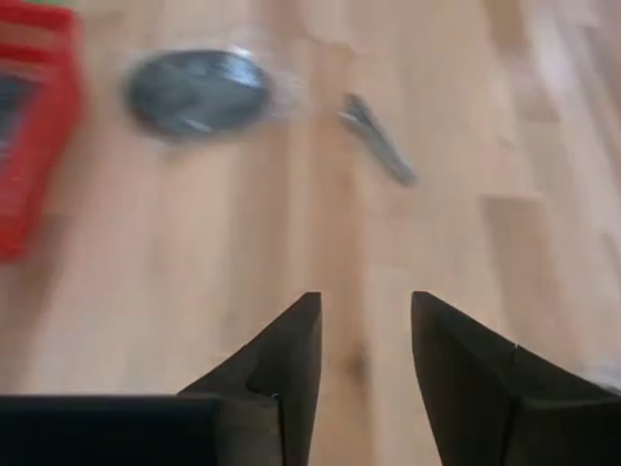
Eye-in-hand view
Q: For a straight-on approach to the red bin @ (13, 33), what lateral and vertical repositioning does the gripper need first?
A: Left 20.6 cm, then up 8.6 cm.
Q: Along the hand's own axes, what displacement gets it to the dark grey disc @ (197, 89)?
A: Left 10.8 cm, then up 5.2 cm, then forward 21.6 cm.
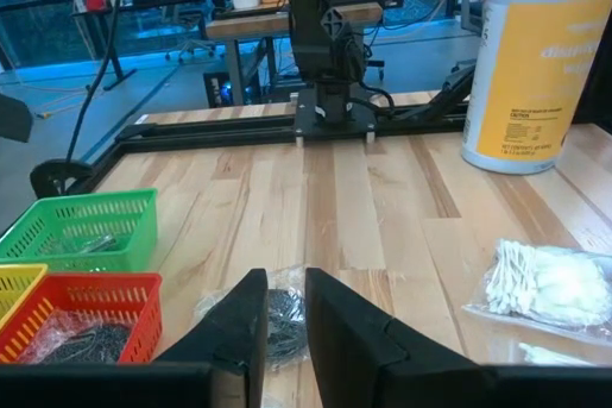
Q: For a straight-on approach to the disinfecting wipes canister @ (542, 33), what lateral and vertical repositioning does the gripper need first?
A: Right 26.6 cm, then up 9.7 cm.
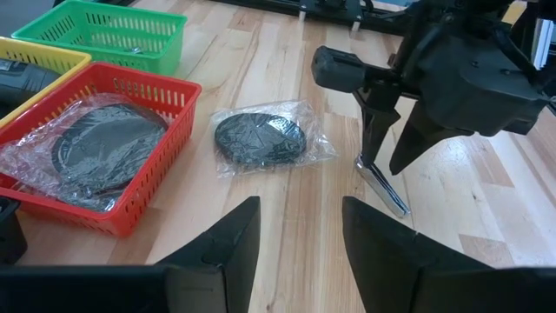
Q: For a straight-on approach to the green bin @ (130, 37), what lateral and vertical repositioning does the gripper need first?
A: Left 21.7 cm, then up 8.1 cm.
